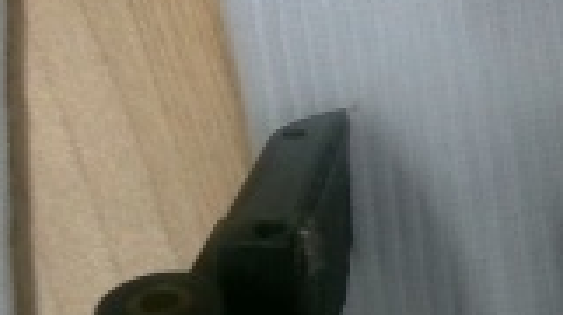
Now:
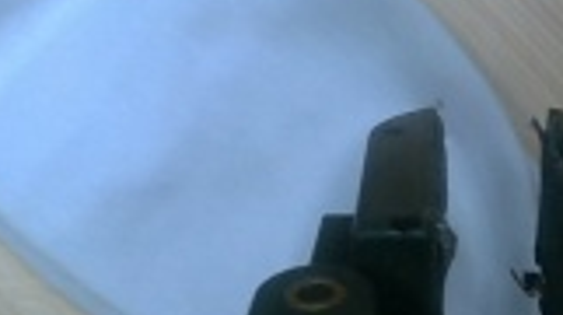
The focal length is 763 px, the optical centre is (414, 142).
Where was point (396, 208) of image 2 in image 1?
on the gripper
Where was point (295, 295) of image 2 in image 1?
on the gripper
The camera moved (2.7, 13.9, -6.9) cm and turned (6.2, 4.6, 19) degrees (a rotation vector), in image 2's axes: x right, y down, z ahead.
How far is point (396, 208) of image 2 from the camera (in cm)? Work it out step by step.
Same point in image 1: it moves with the camera, so can't triangulate
Estimated depth ≈ 8.1 cm
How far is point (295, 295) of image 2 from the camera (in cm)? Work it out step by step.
Same point in image 1: it moves with the camera, so can't triangulate
Estimated depth ≈ 7.3 cm
